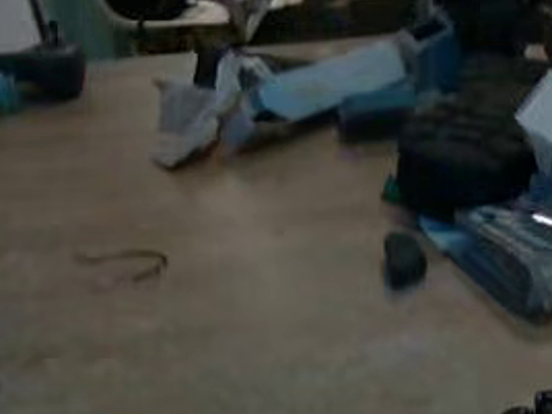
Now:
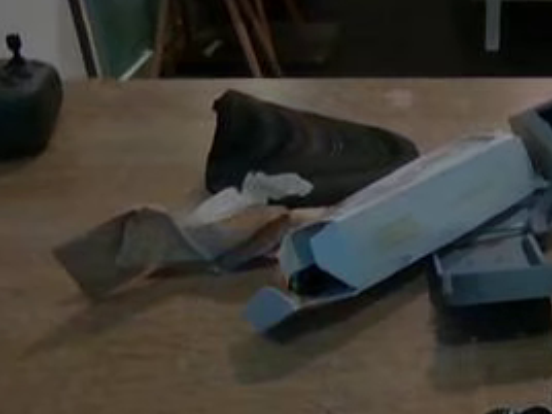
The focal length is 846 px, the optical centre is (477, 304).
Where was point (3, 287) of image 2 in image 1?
[70, 150]
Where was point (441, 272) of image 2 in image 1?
[341, 114]
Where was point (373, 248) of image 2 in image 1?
[297, 98]
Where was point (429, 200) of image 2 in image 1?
[331, 74]
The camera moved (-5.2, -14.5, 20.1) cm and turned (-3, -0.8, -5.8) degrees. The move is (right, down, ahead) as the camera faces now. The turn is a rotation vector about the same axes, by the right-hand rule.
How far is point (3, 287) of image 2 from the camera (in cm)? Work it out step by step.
Match in image 1: (70, 150)
Lens distortion: small
Corrected for the turn = (70, 150) rotated by (3, 0.8, 5.8) degrees = (100, 65)
Shift in y = 65 - 287 = -222 px
Pixels from centre = 65 - 304 = -239 px
Depth = (focal length · move down - pixels from centre · move ahead) / shift = (846 · (-14.5) - (-239) · 20.1) / (-222) = (-12267 - (-4803.9)) / (-222) = -7463.1 / (-222) = 33.6 cm
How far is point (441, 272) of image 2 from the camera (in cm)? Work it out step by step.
Match in image 1: (341, 114)
Lens distortion: small
Corrected for the turn = (341, 114) rotated by (3, 0.8, 5.8) degrees = (374, 55)
Shift in y = 55 - 272 = -217 px
Pixels from centre = 55 - 304 = -249 px
Depth = (focal length · move down - pixels from centre · move ahead) / shift = (846 · (-14.5) - (-249) · 20.1) / (-217) = (-12267 - (-5004.9)) / (-217) = -7262.1 / (-217) = 33.5 cm
